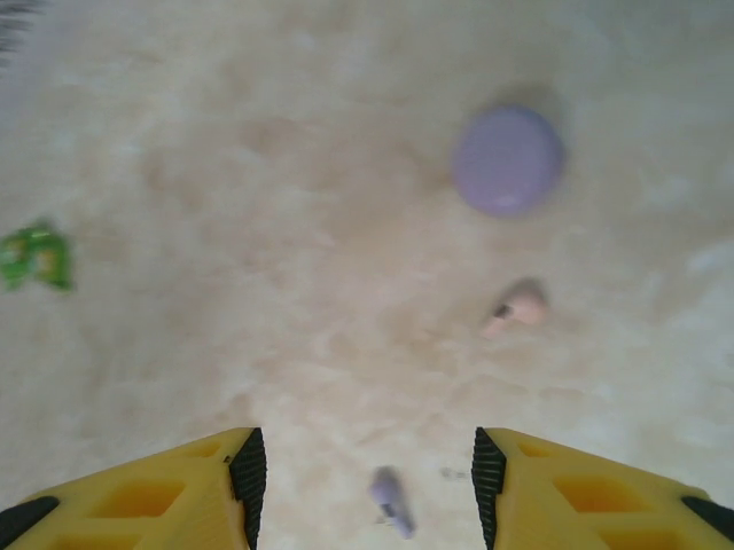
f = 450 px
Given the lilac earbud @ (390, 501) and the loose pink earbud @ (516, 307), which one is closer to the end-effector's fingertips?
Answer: loose pink earbud
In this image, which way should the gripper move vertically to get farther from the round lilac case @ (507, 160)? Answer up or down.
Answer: down
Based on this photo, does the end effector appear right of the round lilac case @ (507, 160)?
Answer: No
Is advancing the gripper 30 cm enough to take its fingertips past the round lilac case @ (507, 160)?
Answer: Yes
